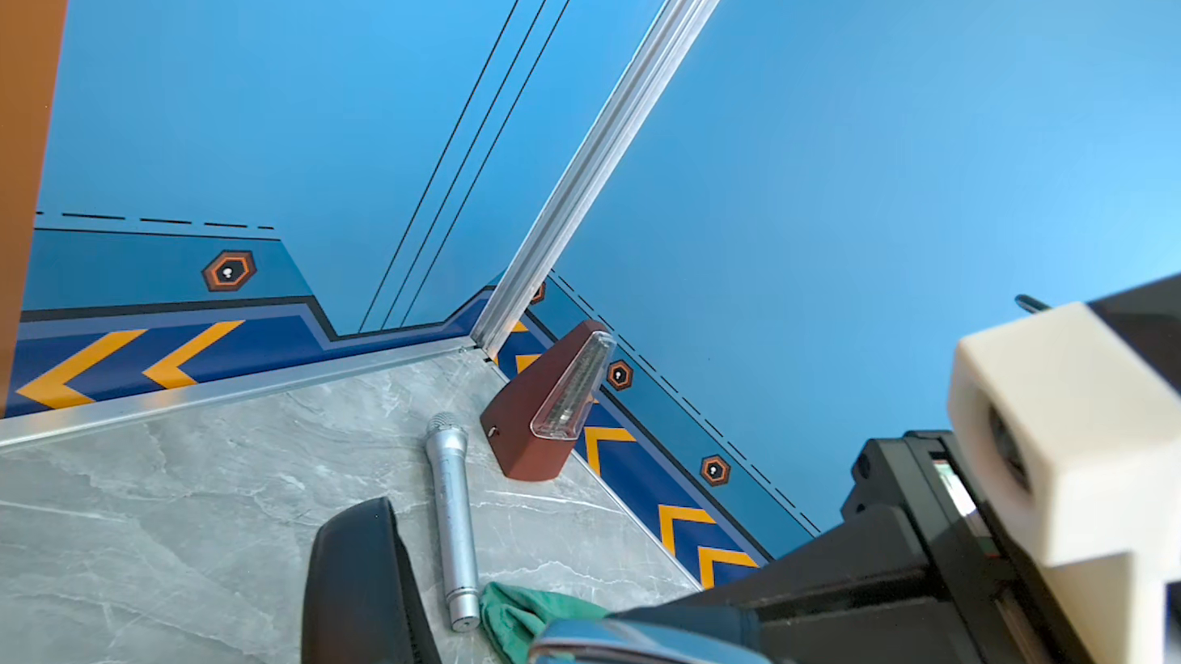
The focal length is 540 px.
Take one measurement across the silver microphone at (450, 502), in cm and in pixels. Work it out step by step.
Real span ~ 22.2 cm
Edge pixels: (444, 412), (460, 632)
Span in the image = sqrt((460 - 444)**2 + (632 - 412)**2) = 221 px
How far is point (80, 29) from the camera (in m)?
0.300
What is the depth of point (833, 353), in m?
0.724
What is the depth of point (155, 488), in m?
0.422
